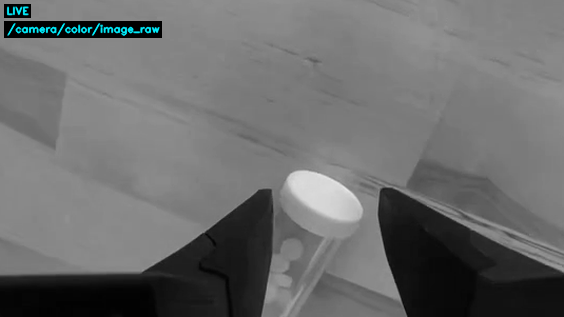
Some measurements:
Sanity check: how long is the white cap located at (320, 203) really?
around 0.028 m
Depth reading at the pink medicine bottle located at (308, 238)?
That's 0.119 m.
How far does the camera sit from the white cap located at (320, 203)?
Roughly 0.110 m.
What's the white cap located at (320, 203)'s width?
Around 0.020 m across.
